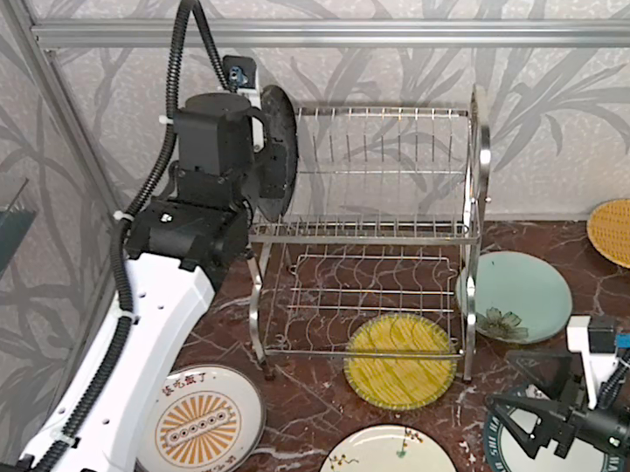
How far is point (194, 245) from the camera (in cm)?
52.5
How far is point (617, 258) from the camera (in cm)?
117.2
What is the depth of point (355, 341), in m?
1.053
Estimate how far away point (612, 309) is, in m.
1.124
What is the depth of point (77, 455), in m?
0.439
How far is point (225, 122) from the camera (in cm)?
55.2
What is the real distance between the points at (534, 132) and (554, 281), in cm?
27.0
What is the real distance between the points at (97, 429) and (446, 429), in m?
0.608
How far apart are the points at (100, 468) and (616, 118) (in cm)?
98.9
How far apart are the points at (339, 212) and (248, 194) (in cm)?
68.1
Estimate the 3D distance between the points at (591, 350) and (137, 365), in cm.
43.3
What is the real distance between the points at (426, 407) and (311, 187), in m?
0.502
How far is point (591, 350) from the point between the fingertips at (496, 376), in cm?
11.8
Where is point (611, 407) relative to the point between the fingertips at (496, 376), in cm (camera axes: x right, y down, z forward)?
11.4, 2.5, -5.1
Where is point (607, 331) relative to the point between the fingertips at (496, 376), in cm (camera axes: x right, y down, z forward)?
9.9, -5.8, -8.4
